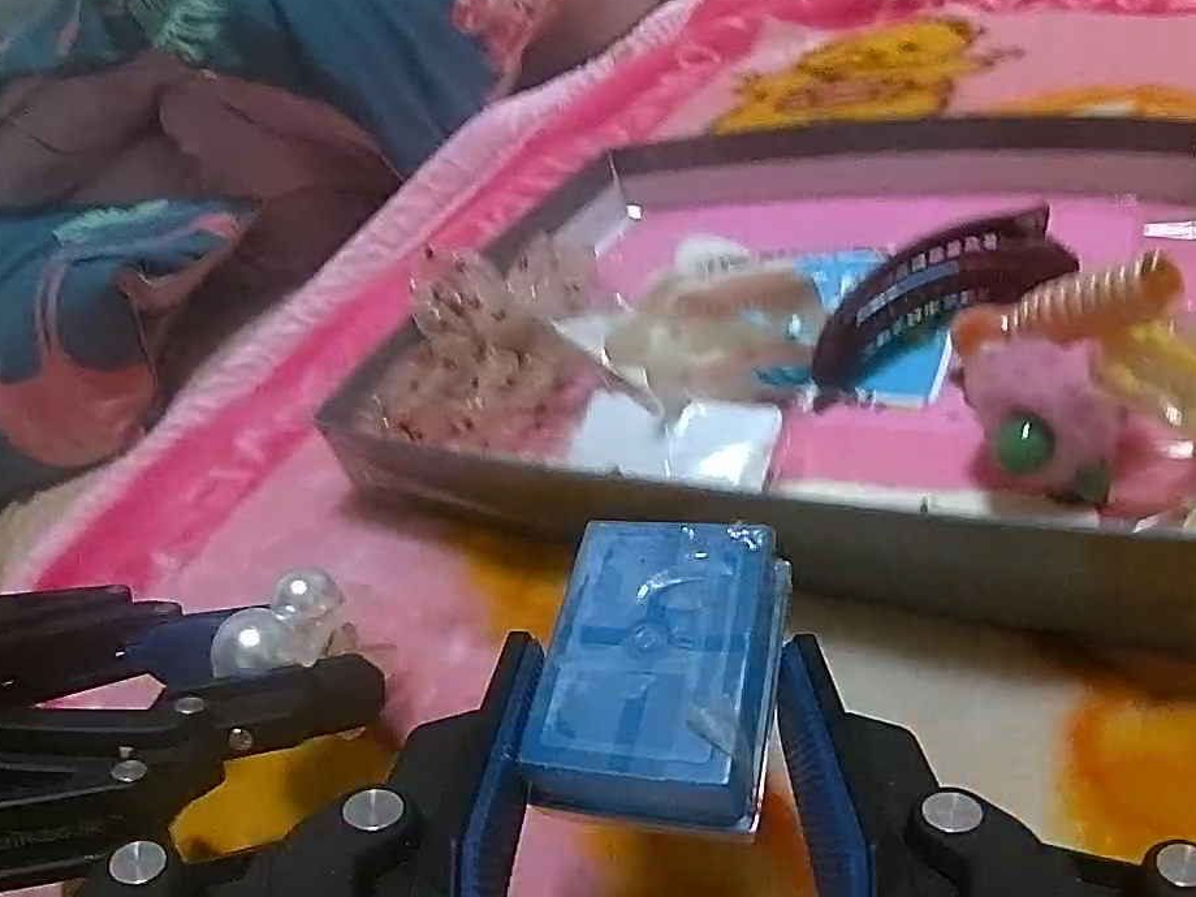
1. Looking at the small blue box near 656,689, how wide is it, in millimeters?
31mm.
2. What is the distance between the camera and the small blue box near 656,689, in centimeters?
10.1cm.
